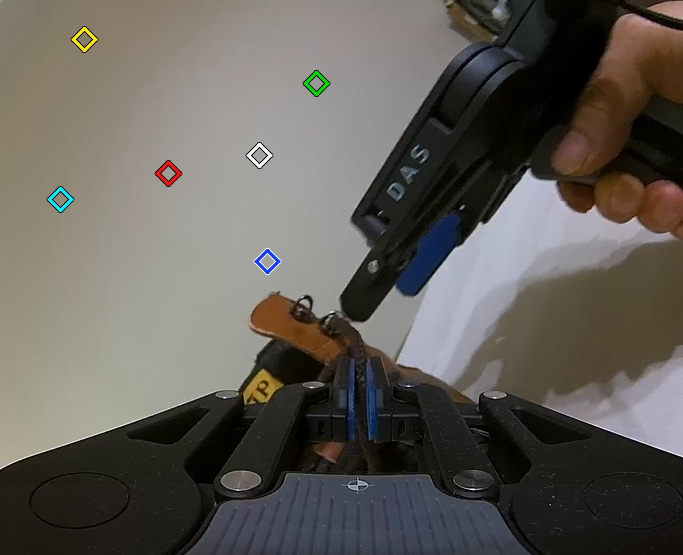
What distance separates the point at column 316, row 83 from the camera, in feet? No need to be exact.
5
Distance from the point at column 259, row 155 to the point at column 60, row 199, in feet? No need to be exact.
3
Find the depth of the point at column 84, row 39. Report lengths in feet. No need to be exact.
4
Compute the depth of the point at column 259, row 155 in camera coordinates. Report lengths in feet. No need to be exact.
5
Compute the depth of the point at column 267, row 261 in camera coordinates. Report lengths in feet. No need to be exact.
5
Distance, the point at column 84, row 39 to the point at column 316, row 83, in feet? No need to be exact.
4
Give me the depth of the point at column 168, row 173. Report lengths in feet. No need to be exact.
5
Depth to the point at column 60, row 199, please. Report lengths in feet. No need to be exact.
4
